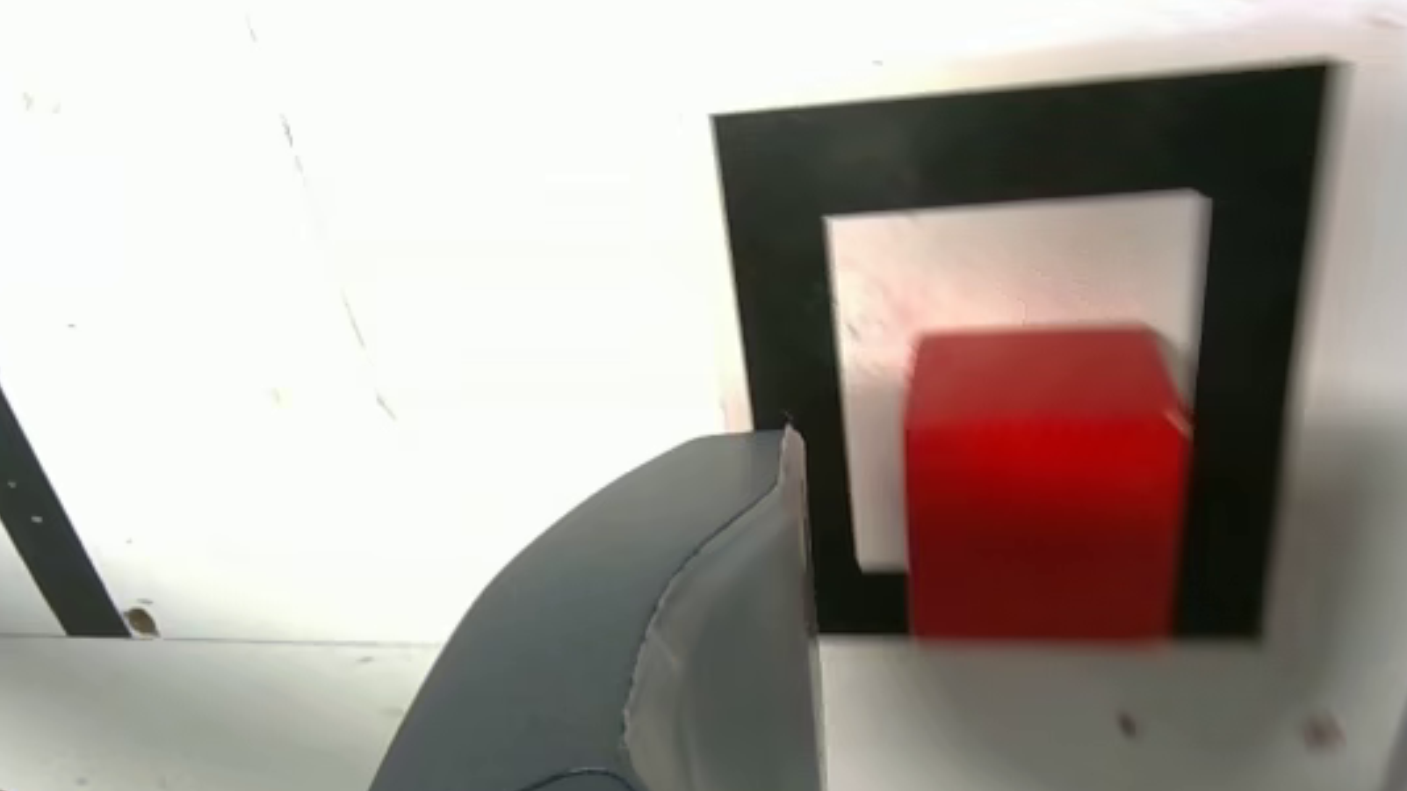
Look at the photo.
1. For this image, determine the depth of the small red matte cube @ (x=1047, y=436). Answer in metres. Tell me briefly.
0.15 metres, roughly.
2. For a 0.02 metres opening, is the small red matte cube @ (x=1047, y=436) narrow enough? (Y/N)
N
